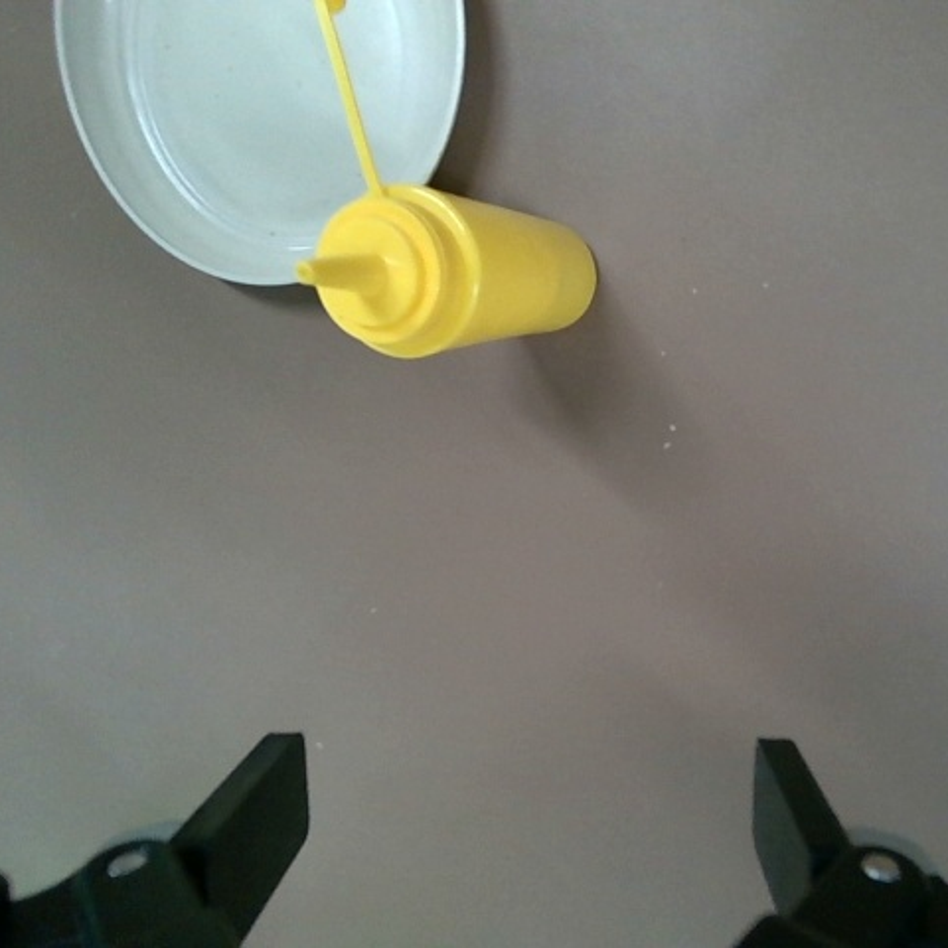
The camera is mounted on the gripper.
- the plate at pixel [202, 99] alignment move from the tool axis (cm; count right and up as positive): [-16.7, 21.3]
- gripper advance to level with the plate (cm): 21.8
